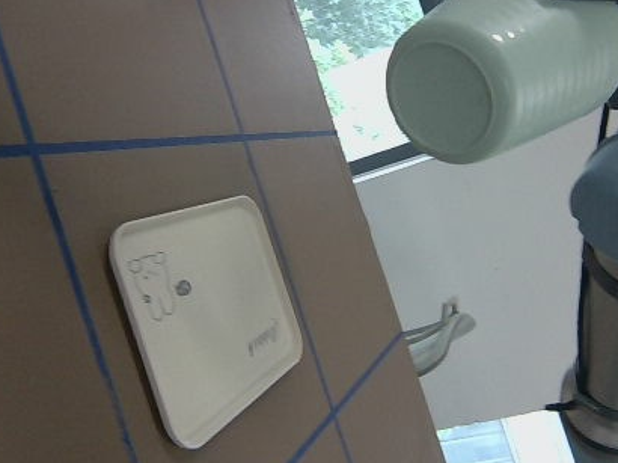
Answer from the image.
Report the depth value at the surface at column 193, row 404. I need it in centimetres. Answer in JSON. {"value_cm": 72.4}
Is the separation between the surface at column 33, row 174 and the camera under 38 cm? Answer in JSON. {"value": false}
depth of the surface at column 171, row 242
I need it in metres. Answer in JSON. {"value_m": 0.760}
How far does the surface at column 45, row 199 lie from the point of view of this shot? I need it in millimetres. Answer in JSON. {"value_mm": 618}
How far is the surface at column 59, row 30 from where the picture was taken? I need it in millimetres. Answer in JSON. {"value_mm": 689}
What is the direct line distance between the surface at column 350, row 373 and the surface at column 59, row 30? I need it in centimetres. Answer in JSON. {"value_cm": 61.7}
